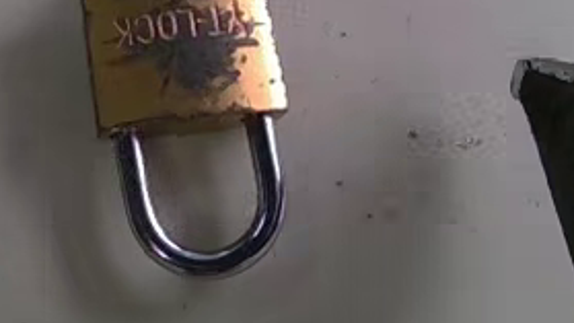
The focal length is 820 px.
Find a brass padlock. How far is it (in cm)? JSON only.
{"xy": [180, 27], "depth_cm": 10.2}
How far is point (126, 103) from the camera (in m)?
0.100
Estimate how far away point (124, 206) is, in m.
0.105
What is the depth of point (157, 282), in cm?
10.4
